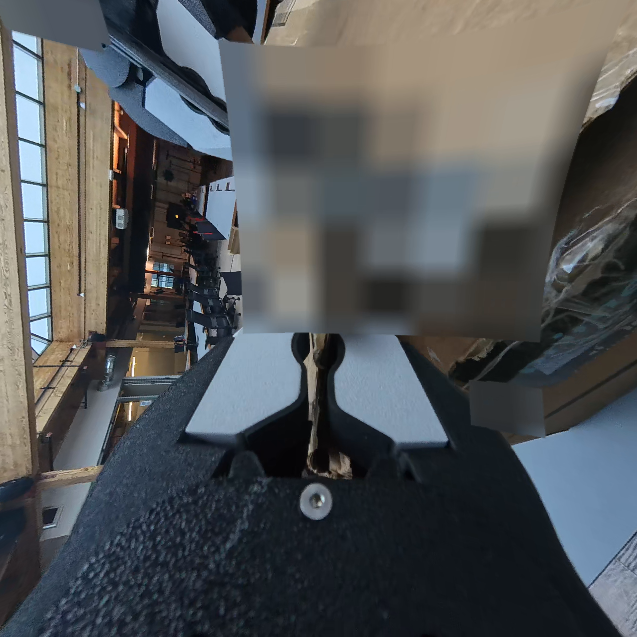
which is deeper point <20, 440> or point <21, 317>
Point <20, 440>.
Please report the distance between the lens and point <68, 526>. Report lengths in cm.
About 480 centimetres.
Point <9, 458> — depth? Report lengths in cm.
About 384 centimetres.
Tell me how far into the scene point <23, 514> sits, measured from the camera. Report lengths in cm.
About 412 centimetres.
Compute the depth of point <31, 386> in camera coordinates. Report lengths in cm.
About 372 centimetres.
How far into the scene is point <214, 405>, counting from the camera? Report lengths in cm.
About 7 centimetres.
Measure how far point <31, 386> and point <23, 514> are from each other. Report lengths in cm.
About 219 centimetres.
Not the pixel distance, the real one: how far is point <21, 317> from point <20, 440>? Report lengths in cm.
About 191 centimetres.
